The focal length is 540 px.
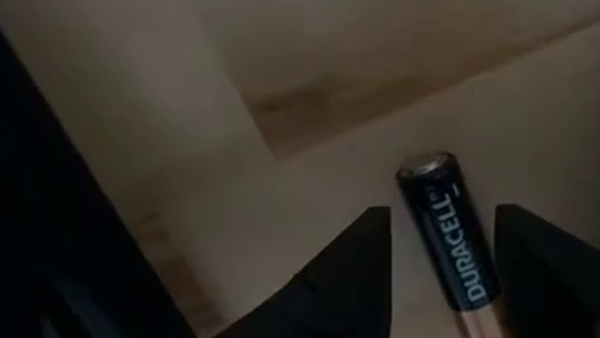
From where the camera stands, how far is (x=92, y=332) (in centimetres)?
13.6

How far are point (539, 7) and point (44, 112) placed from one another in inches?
4.45

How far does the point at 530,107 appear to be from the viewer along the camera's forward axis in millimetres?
114

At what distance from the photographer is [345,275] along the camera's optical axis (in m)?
0.074

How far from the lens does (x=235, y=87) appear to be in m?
0.126

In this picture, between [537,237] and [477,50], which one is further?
[477,50]

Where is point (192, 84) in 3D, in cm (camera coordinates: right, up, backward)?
(-2.4, 2.0, -12.8)

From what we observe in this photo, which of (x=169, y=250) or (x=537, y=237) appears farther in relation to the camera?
(x=169, y=250)

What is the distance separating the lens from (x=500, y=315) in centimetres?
12.6

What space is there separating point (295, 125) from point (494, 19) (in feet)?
0.166

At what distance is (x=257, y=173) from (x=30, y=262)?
0.169 ft

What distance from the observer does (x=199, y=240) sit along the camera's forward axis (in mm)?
143

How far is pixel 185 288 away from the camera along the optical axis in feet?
0.488

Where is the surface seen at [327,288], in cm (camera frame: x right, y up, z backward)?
(0.4, -1.6, -7.1)

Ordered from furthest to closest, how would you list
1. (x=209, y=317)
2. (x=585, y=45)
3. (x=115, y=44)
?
(x=209, y=317)
(x=115, y=44)
(x=585, y=45)

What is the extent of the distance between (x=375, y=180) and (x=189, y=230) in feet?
0.161

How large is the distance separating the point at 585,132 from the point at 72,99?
0.119 m

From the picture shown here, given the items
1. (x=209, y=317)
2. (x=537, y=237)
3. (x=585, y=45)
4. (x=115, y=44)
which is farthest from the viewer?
(x=209, y=317)

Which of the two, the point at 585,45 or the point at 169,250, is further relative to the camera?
the point at 169,250

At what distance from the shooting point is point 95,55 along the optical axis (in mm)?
130

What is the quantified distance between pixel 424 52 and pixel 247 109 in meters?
0.042

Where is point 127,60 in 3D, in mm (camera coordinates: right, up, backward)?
(-39, 25, -129)

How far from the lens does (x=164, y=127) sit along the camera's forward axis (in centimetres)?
13.3
